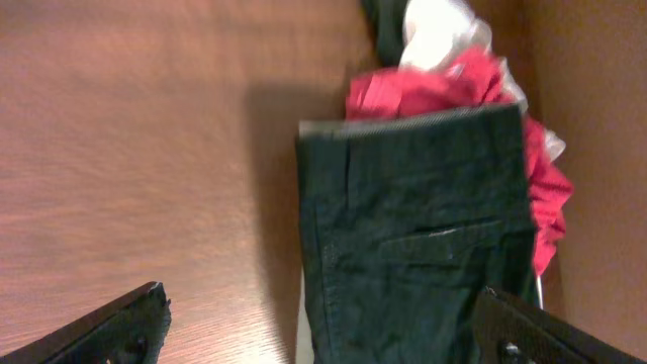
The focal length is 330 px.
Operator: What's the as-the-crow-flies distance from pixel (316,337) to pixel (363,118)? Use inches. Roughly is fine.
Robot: I get 8 inches.
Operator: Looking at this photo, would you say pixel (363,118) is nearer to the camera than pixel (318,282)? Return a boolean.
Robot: False
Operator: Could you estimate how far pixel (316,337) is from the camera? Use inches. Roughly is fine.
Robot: Its depth is about 10 inches.
